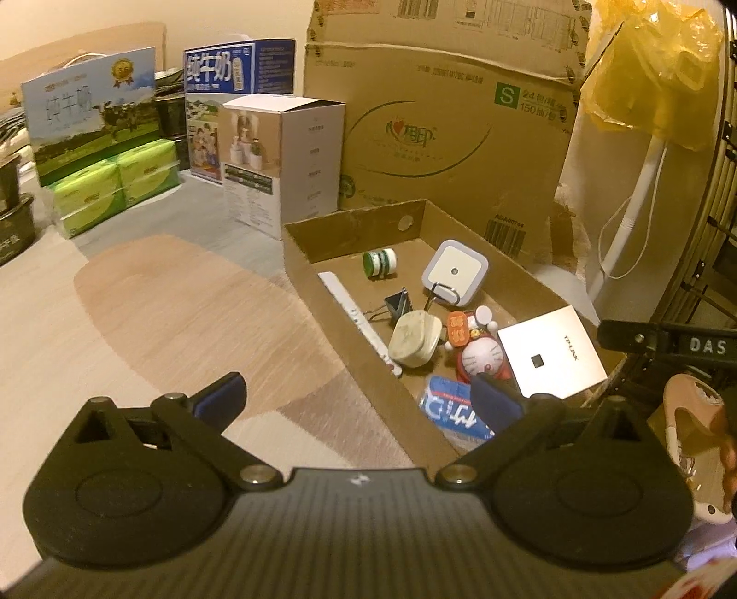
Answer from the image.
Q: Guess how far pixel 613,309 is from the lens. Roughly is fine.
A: 96 cm
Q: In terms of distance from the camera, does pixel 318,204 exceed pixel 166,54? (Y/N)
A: N
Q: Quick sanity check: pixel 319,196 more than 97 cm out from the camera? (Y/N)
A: N
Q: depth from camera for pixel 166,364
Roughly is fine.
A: 29 cm
